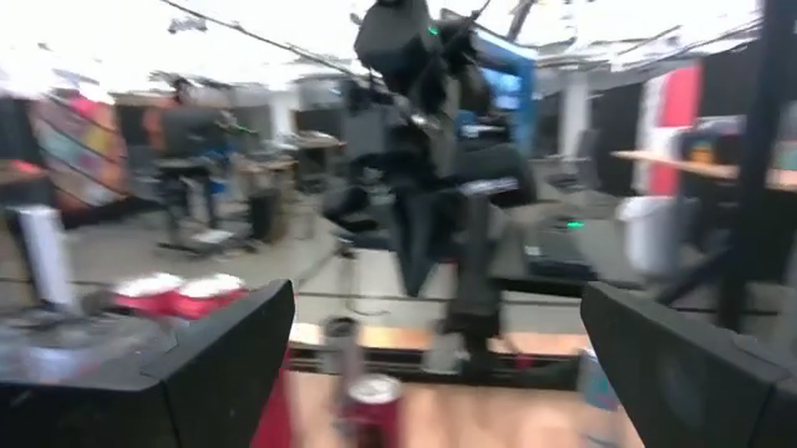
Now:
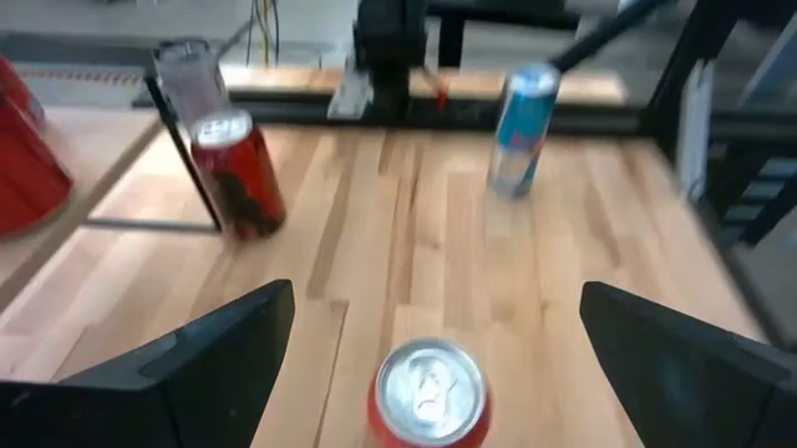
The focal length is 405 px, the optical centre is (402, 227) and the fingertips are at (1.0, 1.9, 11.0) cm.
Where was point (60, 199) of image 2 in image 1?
[290, 447]
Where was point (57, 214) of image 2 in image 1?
out of view
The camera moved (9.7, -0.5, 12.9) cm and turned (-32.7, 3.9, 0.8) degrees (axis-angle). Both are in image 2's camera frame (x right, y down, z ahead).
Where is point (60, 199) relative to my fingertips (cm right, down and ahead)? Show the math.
In image 1: (290, 447)
Lens distortion: small
With the camera's turn undone = (290, 447) rotated by (32.7, -3.9, -0.8) degrees = (276, 200)
Parallax in x = 276 - 60 = 216 px
Pixels from centre = 276 - 402 = -126 px
Depth = (focal length · move right - pixels from centre · move ahead) / parallax = (405 · 9.7 - (-126) · 12.9) / 216 = (3928.5 - (-1625.4)) / 216 = 5553.9 / 216 = 25.7 cm
Right of the camera ≈ -22.0 cm
Down from the camera ≈ -1.8 cm
From the fingertips = (right, down, depth) - fingertips = (-22.0, -1.8, 25.7) - (1.0, 1.9, 11.0) = (-23.0, -3.7, 14.7) cm
Between the fingers? no
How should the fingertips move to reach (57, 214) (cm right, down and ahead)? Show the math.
In image 1: out of view, so can't triangulate
Estimated depth ≈ 25.0 cm
Right of the camera ≈ -21.6 cm
Down from the camera ≈ -0.8 cm
From the fingertips = (right, down, depth) - fingertips = (-21.6, -0.8, 25.0) - (1.0, 1.9, 11.0) = (-22.6, -2.7, 14.0) cm
Between the fingers? no
